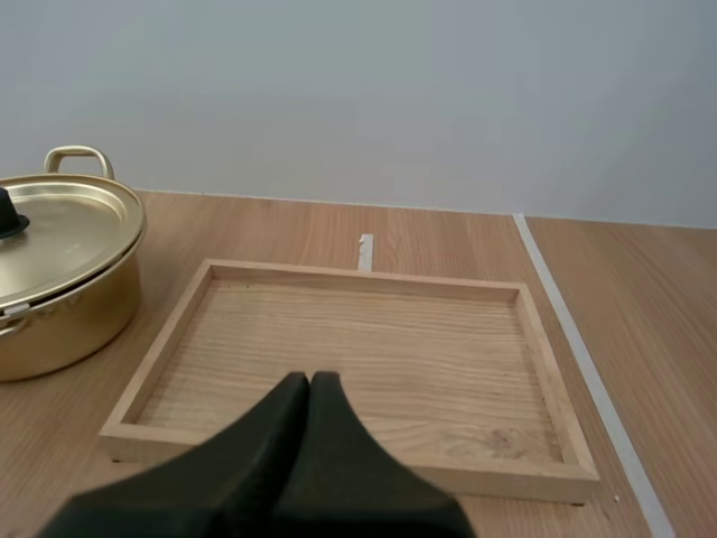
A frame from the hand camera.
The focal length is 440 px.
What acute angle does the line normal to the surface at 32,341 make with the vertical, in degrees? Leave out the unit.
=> 75
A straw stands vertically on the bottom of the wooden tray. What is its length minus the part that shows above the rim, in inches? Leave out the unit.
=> 0.6
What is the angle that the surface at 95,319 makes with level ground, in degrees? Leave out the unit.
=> 76
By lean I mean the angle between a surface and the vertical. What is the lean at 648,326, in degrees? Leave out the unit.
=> 90
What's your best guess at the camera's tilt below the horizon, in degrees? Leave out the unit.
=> 37
